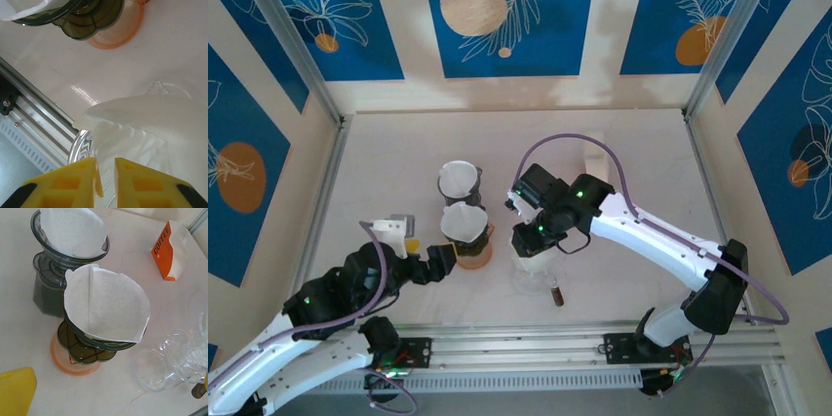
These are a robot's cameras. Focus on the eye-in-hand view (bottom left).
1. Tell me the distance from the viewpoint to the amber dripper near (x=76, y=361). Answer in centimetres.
23.3 cm
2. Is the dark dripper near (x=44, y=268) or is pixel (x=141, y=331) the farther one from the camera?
the dark dripper near (x=44, y=268)
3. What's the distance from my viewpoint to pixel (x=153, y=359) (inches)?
15.1 in
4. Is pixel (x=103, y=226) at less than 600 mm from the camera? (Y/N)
Y
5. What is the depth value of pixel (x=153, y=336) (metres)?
0.414 m
